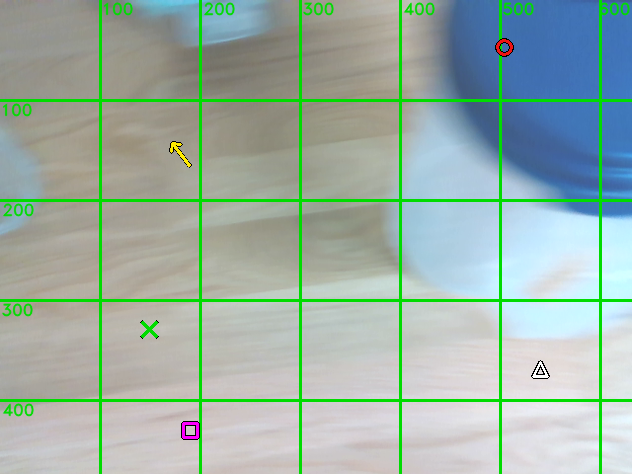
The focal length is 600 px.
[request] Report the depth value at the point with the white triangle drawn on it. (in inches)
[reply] about 15.0 inches
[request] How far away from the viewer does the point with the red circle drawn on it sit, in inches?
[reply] about 7.8 inches
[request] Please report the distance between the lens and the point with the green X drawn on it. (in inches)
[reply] about 15.3 inches
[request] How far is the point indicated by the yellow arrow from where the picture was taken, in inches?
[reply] about 16.8 inches
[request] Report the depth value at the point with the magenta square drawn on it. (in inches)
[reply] about 14.5 inches
